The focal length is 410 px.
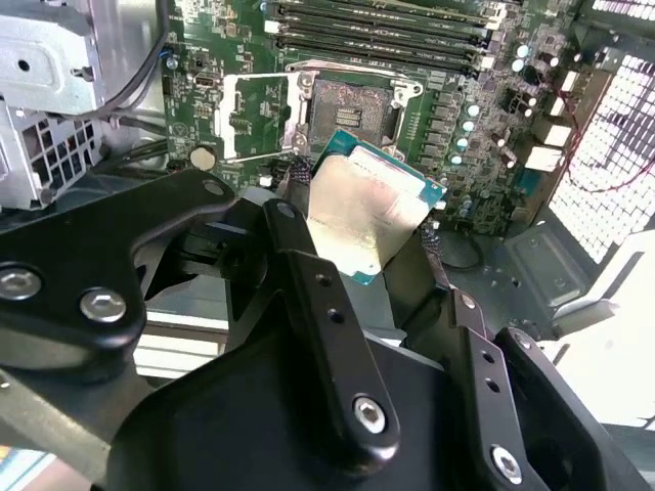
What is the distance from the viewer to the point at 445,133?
32.0 centimetres

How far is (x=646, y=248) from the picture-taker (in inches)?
8.53

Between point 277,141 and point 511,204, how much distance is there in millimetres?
200

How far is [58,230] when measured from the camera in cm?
6.9

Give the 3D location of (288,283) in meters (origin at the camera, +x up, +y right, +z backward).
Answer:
(-0.008, -0.008, -0.085)

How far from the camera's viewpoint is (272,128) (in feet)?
1.058

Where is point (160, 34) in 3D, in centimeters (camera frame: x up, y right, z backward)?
(14.0, -11.1, -26.9)

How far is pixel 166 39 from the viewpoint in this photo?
271 mm

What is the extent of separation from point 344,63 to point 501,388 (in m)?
0.263

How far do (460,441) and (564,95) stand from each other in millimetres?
296

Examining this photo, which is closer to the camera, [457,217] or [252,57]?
[252,57]

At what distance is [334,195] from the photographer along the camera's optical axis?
0.465 feet

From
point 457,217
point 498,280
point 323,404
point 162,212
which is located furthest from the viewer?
point 457,217

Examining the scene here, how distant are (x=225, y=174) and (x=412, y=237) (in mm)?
236

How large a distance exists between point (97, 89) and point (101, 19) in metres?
0.100

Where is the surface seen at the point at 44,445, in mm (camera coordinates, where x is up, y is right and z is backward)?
(-31, -43, -61)

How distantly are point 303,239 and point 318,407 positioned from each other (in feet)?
0.156

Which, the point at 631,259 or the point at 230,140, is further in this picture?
the point at 230,140

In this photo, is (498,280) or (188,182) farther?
(498,280)

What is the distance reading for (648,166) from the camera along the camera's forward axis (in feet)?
0.716

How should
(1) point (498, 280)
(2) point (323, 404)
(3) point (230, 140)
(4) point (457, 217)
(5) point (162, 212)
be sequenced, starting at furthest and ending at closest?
(4) point (457, 217) → (1) point (498, 280) → (3) point (230, 140) → (5) point (162, 212) → (2) point (323, 404)

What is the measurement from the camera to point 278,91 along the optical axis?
306mm

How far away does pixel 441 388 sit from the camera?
0.279 ft
